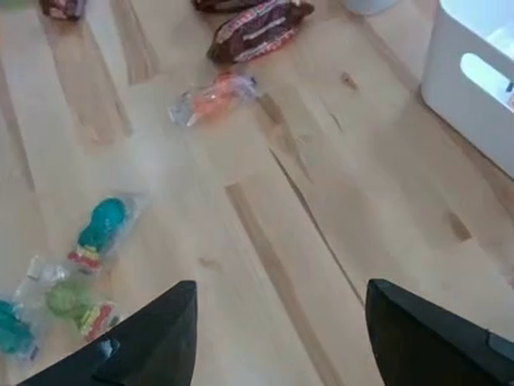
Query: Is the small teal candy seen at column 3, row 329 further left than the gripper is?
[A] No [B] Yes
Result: [B]
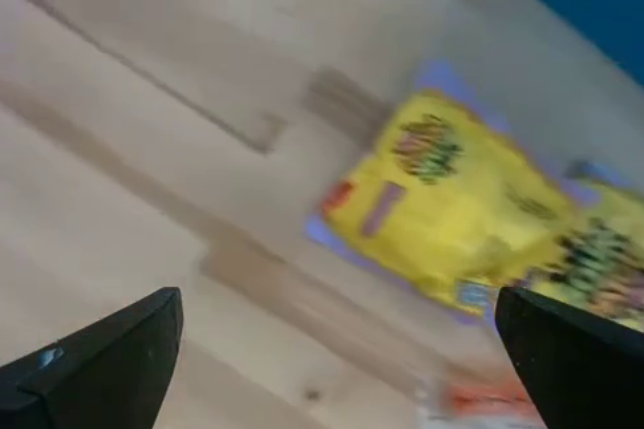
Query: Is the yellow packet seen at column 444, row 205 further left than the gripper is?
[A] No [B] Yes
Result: [A]
